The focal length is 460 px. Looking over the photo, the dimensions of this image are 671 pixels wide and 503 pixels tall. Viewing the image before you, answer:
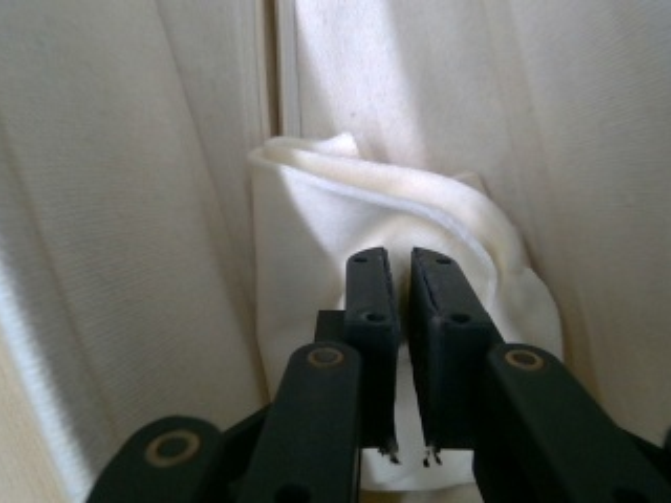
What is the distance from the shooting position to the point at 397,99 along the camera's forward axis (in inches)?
5.46

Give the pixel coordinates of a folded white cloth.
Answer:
(317,210)

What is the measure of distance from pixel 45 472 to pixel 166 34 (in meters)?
0.159

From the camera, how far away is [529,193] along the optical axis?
0.449 ft

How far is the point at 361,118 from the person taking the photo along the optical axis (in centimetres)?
13.9

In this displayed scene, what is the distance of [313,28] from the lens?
13.1cm

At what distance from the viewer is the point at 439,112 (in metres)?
0.140

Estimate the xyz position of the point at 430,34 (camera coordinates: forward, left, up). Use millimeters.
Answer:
(137, -29, 66)

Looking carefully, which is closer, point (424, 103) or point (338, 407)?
point (338, 407)

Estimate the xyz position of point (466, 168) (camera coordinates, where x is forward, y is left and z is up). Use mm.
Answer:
(144, -42, 26)

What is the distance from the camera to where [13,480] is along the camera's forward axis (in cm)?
16.9

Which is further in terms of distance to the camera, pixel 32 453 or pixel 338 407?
pixel 32 453

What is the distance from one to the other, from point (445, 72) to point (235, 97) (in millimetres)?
65

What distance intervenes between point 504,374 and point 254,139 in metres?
0.109

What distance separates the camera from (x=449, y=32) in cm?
13.7

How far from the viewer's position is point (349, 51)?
0.134 meters

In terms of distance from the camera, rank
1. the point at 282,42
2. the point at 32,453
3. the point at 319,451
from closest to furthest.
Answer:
the point at 319,451 → the point at 282,42 → the point at 32,453
